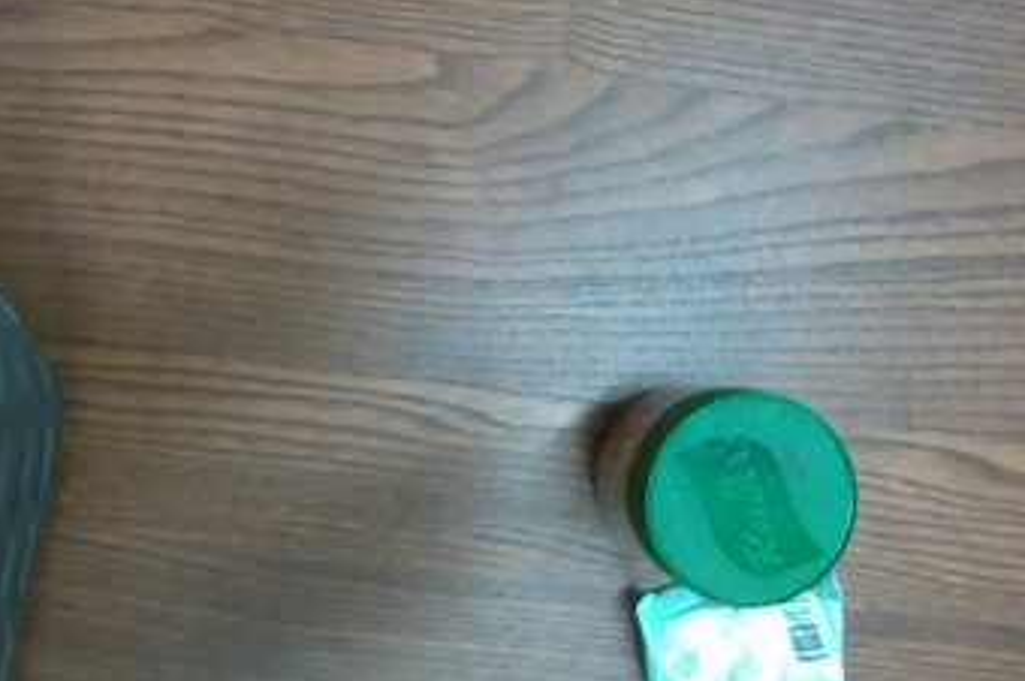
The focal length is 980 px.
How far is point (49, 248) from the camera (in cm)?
36.0
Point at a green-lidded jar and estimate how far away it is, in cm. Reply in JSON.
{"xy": [725, 471], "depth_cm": 29.3}
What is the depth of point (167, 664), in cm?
37.0
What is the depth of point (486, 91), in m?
0.367
